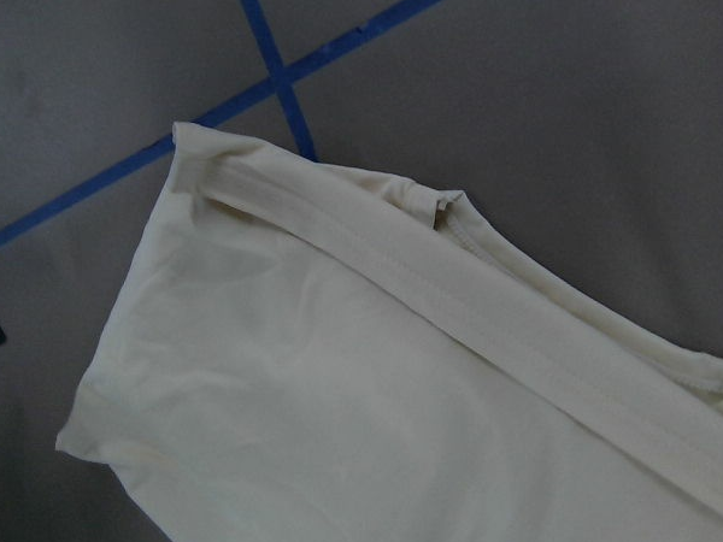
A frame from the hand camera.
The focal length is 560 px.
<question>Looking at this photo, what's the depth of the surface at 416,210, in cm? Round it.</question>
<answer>28 cm</answer>
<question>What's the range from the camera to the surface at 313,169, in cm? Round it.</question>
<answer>29 cm</answer>
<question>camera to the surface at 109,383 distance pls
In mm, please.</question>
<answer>340 mm</answer>
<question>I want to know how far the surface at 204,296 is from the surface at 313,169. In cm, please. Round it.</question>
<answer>10 cm</answer>
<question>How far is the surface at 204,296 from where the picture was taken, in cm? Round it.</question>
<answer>32 cm</answer>
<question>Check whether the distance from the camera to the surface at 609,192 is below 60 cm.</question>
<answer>yep</answer>
